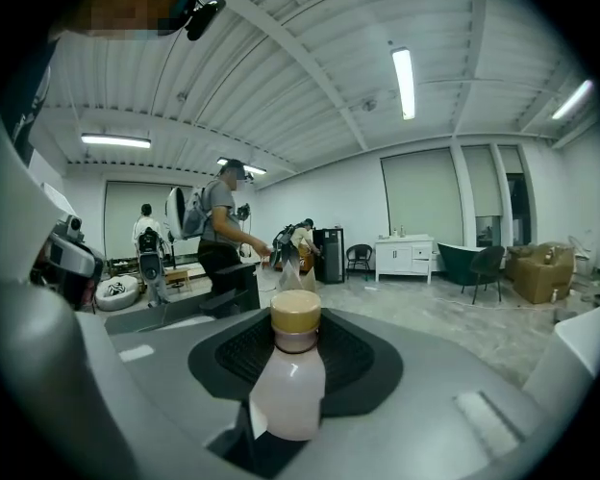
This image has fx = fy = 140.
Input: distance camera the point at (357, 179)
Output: 10.0 feet.
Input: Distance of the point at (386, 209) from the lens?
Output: 9.1 feet.
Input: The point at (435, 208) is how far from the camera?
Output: 7.2 feet.
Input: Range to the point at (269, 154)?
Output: 9.8 feet.
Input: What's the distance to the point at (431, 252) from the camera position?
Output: 6.2 feet.
